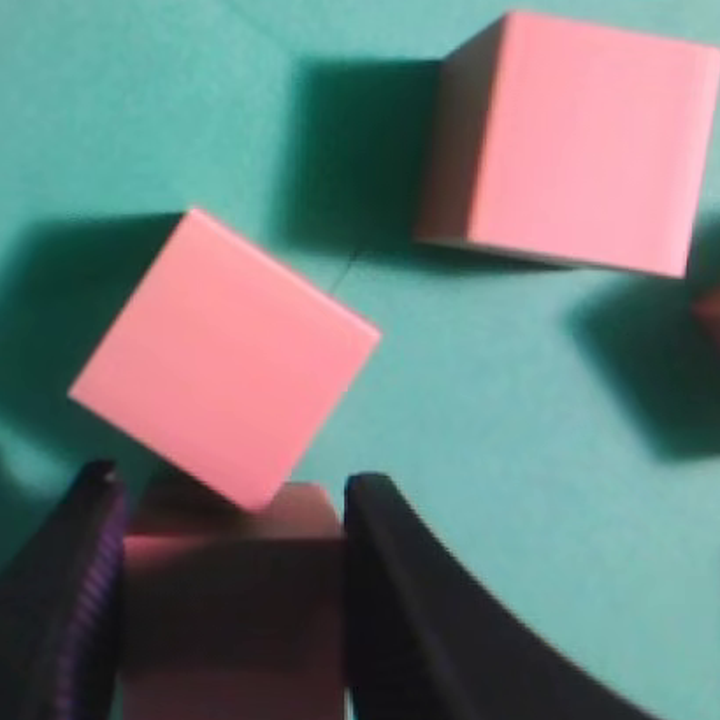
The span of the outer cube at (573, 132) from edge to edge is 4 cm.
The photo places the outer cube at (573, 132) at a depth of 11 cm.
